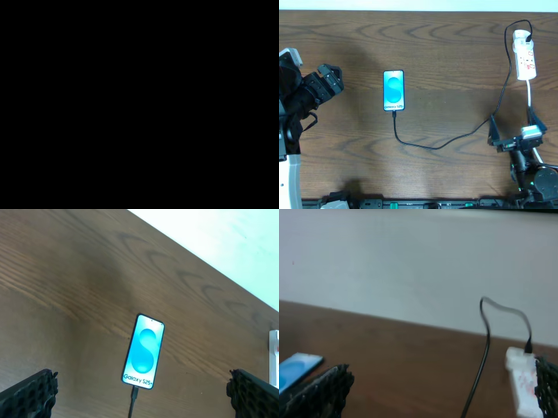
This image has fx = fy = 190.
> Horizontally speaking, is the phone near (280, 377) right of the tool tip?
no
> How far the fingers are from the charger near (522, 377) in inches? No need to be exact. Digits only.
15
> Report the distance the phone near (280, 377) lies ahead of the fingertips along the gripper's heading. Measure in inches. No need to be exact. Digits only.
8
